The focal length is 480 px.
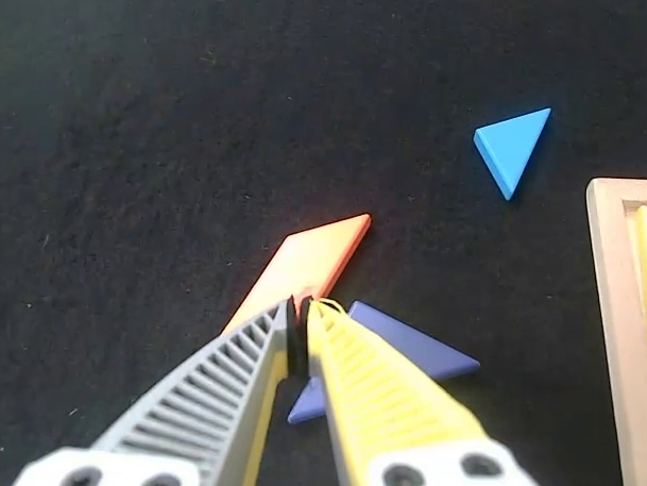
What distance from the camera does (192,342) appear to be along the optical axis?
0.191 m

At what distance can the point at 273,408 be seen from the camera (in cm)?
17.5

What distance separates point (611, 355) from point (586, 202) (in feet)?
0.199

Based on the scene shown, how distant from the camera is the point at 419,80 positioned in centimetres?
23.2

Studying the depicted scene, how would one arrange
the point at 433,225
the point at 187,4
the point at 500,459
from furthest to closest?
the point at 187,4 → the point at 433,225 → the point at 500,459

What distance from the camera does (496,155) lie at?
0.661 ft

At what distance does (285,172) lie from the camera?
21.8 centimetres

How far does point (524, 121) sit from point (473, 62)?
4.5 centimetres

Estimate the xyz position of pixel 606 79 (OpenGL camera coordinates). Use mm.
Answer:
(126, 73, -218)

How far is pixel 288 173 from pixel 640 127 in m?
0.150

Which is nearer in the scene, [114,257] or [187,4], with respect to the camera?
[114,257]

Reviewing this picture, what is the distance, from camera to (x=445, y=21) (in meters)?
0.247

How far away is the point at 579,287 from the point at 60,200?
22.8 centimetres

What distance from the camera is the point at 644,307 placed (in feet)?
0.554

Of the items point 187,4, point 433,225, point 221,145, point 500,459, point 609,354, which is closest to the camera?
point 500,459

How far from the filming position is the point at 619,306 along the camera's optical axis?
16.9 centimetres

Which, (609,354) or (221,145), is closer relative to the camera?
(609,354)

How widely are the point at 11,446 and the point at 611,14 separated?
12.74 inches

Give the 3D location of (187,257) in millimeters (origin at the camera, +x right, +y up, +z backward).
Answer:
(-58, -6, -207)

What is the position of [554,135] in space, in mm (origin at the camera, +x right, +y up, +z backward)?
(98, 46, -208)

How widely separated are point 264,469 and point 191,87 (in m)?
0.186

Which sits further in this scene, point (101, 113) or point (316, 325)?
point (101, 113)

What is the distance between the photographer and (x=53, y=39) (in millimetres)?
285
